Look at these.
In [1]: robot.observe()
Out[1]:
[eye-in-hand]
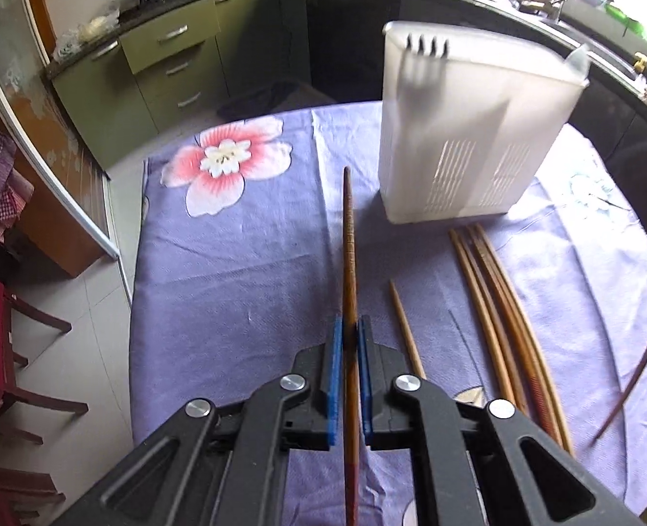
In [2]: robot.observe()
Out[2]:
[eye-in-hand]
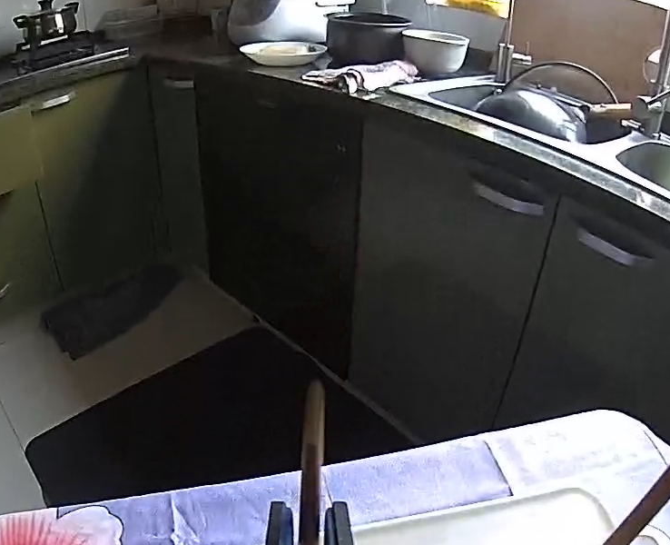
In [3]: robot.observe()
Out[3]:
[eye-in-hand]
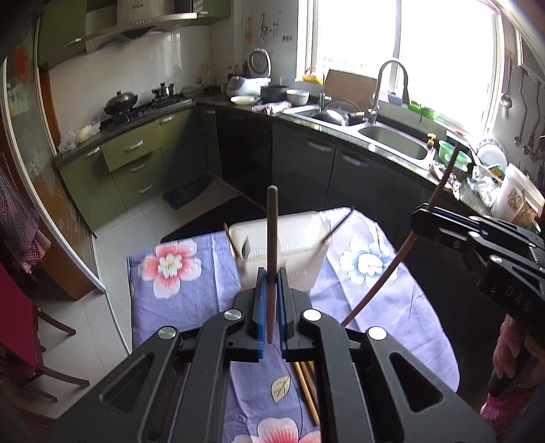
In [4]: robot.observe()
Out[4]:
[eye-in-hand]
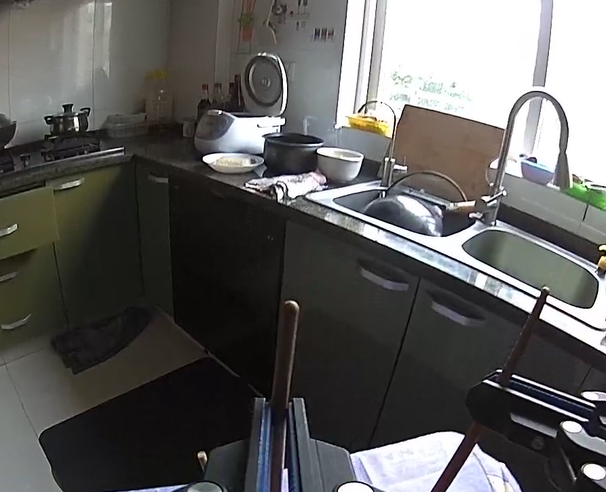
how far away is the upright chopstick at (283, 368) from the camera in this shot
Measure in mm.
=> 128 mm
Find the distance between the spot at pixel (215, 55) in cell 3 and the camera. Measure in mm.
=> 1635 mm
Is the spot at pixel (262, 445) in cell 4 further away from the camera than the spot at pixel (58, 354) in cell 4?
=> No
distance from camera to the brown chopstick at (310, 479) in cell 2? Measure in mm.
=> 127 mm
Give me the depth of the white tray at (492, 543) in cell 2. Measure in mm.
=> 184 mm
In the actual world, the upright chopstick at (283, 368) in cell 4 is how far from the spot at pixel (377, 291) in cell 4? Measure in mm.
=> 839 mm
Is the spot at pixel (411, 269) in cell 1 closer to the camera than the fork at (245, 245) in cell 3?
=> Yes
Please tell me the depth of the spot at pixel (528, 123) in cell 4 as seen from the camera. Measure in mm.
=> 1189 mm
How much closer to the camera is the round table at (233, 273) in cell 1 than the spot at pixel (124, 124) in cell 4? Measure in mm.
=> 1702 mm
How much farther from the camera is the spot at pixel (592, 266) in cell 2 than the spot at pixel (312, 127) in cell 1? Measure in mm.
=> 421 mm
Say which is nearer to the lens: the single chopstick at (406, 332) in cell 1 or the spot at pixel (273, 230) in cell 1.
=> The single chopstick at (406, 332) in cell 1
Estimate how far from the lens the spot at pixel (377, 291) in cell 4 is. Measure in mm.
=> 945 mm
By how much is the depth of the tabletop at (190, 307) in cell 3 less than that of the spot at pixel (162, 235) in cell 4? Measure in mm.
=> 1242 mm
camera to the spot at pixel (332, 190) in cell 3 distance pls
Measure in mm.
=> 989 mm
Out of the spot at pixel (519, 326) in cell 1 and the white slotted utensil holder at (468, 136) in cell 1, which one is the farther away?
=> The spot at pixel (519, 326) in cell 1
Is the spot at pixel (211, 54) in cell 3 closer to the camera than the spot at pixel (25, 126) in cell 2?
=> No
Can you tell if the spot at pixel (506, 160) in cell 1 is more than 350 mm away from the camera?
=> No
